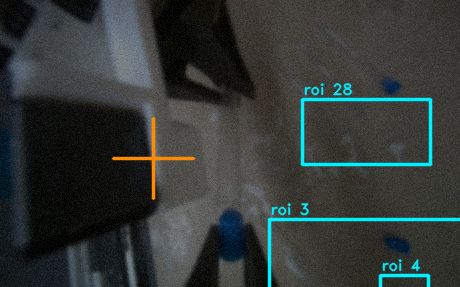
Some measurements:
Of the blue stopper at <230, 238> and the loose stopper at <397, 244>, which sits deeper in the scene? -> loose stopper
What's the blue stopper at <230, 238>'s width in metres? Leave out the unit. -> 0.013
